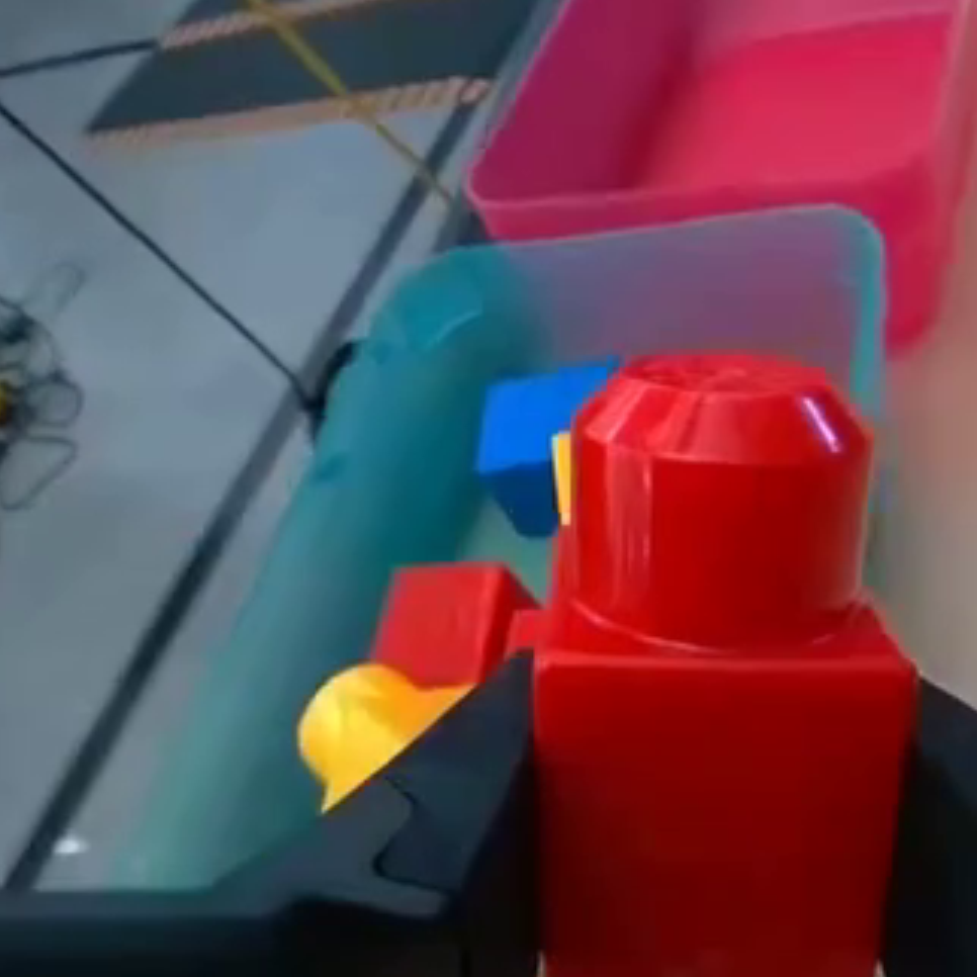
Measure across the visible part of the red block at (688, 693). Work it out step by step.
Real size ≈ 3.1 cm
Edges: (535, 693), (911, 693)
Apparent size = 911 − 535 = 376 px
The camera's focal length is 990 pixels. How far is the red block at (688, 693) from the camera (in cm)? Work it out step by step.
Depth = focal length × real size / apparent size = 990 × 3.1 / 376 = 8.2 cm
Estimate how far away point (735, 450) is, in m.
0.079
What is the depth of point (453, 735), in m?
0.082
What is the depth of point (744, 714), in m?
0.081
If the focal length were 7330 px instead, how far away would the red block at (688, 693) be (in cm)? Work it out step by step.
Depth = focal length × real size / apparent size = 7330 × 3.1 / 376 = 60.4 cm
